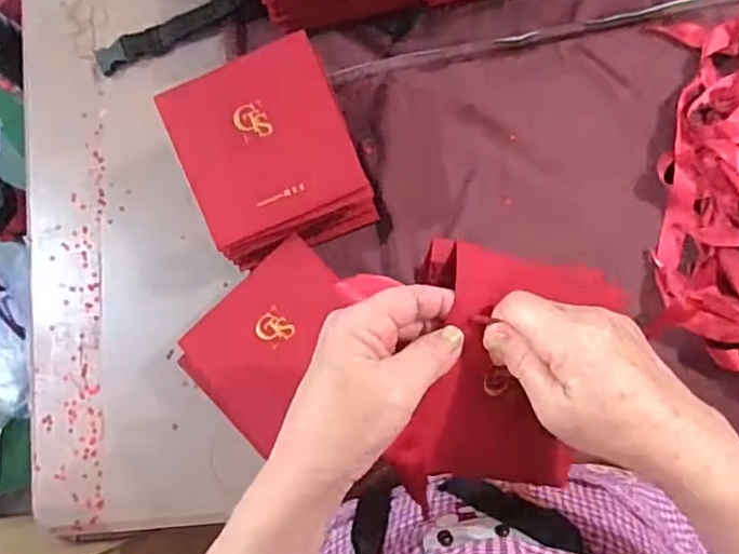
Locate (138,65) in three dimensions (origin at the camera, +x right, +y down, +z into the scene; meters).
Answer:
(-0.233, -0.214, 0.647)

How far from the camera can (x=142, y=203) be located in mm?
630

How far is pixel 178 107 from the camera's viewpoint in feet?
1.745

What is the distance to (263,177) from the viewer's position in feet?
1.763

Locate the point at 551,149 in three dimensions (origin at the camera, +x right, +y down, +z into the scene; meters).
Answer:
(0.169, -0.117, 0.574)

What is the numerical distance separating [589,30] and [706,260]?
237 mm

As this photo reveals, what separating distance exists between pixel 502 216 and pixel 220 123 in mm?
262

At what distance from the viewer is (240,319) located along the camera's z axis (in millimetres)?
538

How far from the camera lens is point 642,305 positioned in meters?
0.538

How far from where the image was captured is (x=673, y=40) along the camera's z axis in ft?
1.911

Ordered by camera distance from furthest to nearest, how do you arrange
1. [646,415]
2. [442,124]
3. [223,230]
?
[442,124]
[223,230]
[646,415]

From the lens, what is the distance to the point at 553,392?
1.012 feet

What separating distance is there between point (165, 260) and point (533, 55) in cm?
40.3

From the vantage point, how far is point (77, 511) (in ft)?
1.922

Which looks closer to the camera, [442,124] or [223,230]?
[223,230]

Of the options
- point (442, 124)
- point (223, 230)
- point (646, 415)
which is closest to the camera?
point (646, 415)

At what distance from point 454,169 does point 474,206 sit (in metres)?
0.041

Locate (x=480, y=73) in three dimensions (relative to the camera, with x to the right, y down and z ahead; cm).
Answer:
(10.6, -19.2, 59.4)

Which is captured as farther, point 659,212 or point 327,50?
point 327,50

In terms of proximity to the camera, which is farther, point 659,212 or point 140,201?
point 140,201

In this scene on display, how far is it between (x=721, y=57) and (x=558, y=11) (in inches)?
6.11

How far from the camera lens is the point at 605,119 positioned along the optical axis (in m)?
0.564

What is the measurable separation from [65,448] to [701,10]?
2.396 ft
